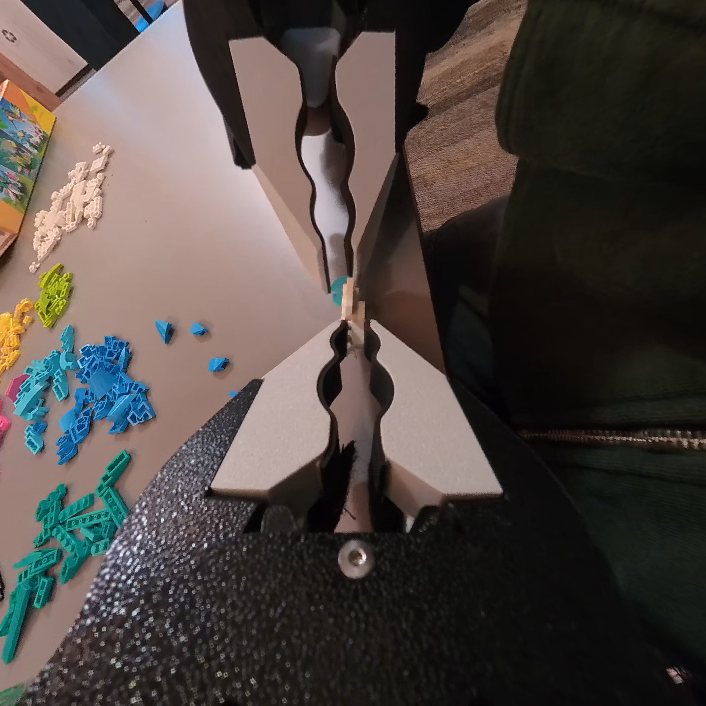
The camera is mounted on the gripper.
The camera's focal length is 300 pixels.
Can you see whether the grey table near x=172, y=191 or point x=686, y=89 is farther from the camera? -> the grey table near x=172, y=191
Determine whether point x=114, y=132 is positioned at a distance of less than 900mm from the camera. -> yes
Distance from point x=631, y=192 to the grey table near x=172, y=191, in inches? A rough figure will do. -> 13in
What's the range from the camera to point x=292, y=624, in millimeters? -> 43mm
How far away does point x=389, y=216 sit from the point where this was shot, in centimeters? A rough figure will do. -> 17cm
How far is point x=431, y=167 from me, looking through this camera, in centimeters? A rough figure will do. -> 103cm
